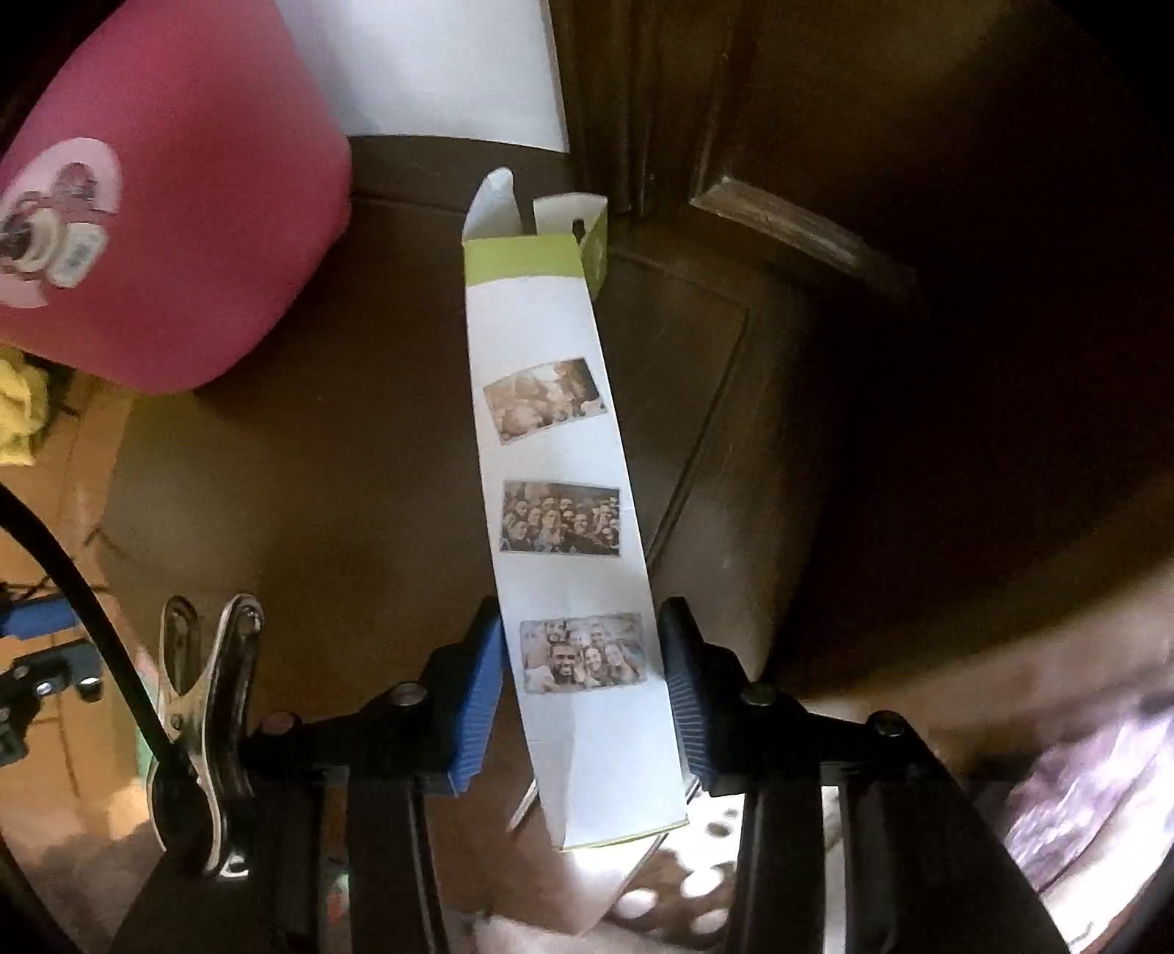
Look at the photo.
width of the long white carton in scene	4.0 cm
the tabletop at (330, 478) vs the long white carton farther	the tabletop
3D dist the long white carton at (565, 514) to the tabletop	12.2 cm
